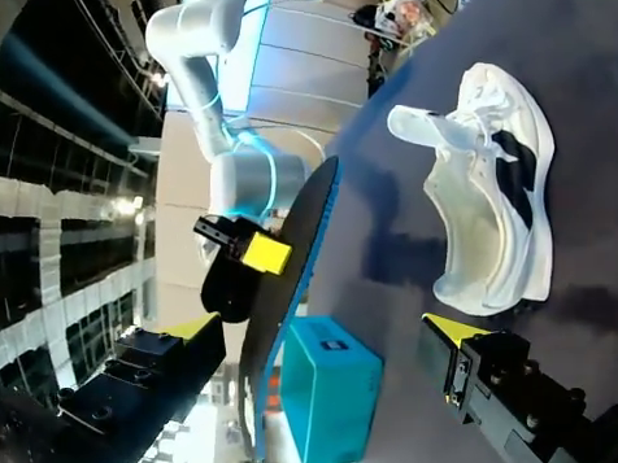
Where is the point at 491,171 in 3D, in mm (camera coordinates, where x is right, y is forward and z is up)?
(154, 191, 49)

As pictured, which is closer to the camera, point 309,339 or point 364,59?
point 309,339

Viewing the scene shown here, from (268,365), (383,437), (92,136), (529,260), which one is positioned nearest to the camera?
(268,365)

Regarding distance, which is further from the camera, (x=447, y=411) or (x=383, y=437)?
(x=383, y=437)

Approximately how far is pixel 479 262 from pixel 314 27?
2.857m

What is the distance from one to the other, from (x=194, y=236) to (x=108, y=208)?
435.2 cm

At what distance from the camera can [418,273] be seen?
1.416 feet

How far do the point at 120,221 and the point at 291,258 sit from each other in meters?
6.982

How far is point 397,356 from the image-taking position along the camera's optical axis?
17.69 inches

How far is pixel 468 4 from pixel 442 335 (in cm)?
51.2

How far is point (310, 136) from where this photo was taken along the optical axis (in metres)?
2.310

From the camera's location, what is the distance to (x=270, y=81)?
2186 millimetres

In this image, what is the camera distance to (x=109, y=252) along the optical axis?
16.959 feet

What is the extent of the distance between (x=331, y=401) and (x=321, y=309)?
0.476m

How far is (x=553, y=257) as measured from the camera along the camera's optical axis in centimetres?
19.1

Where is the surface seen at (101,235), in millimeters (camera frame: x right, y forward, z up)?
(-4576, 4805, -162)

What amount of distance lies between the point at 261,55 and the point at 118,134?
13.759ft

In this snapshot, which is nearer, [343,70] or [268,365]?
[268,365]

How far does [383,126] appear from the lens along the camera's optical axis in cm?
60.6

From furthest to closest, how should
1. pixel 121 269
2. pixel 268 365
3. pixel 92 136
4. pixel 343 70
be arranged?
pixel 121 269 → pixel 92 136 → pixel 343 70 → pixel 268 365

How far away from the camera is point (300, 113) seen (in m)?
2.261

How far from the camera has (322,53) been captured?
7.448 ft

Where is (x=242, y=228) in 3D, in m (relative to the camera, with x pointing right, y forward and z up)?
(-0.071, 0.286, 0.002)
